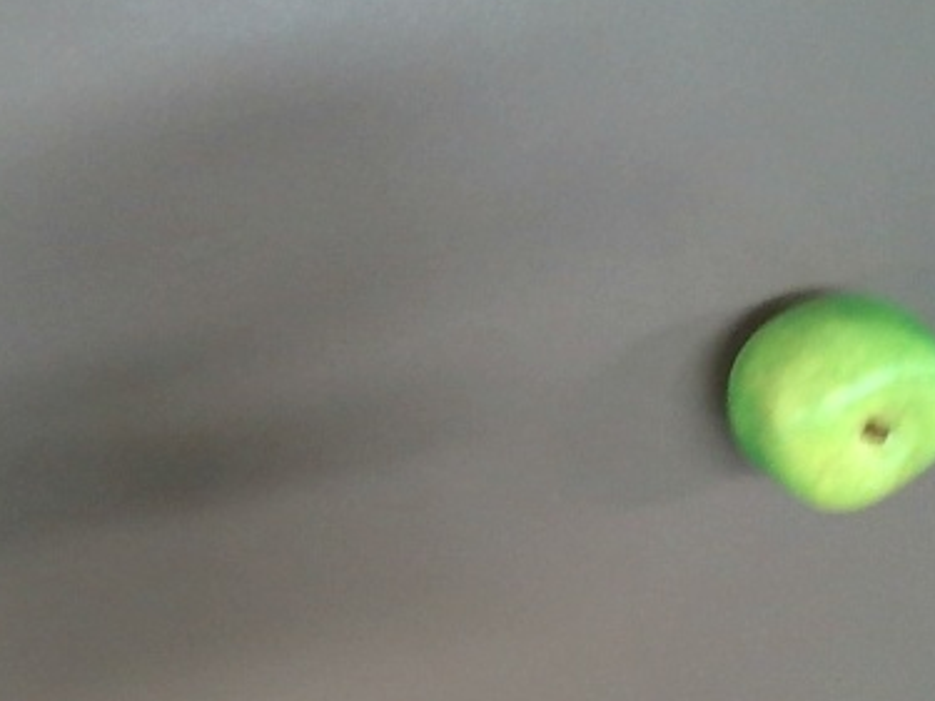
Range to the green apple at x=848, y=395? About 35.0 cm.
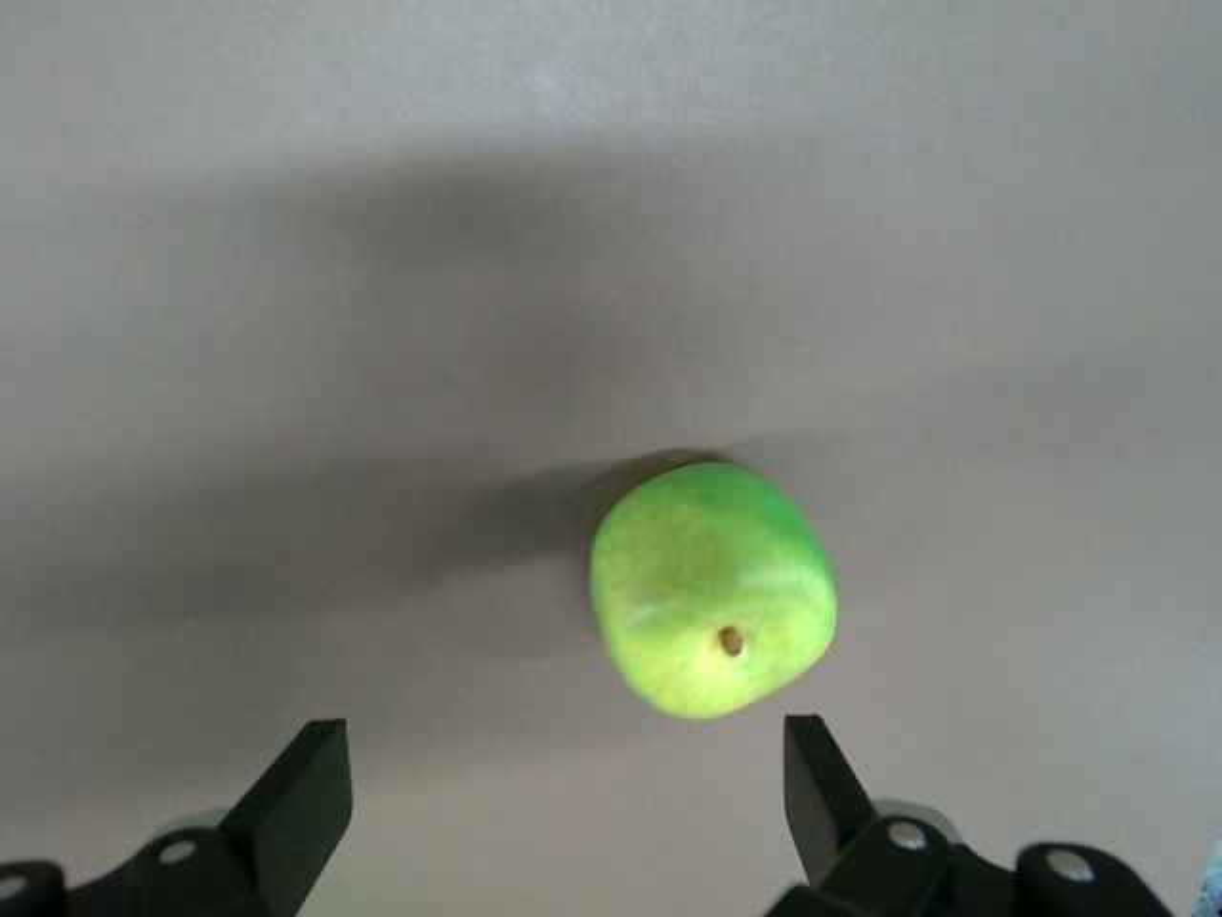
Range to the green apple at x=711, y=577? About 21.7 cm.
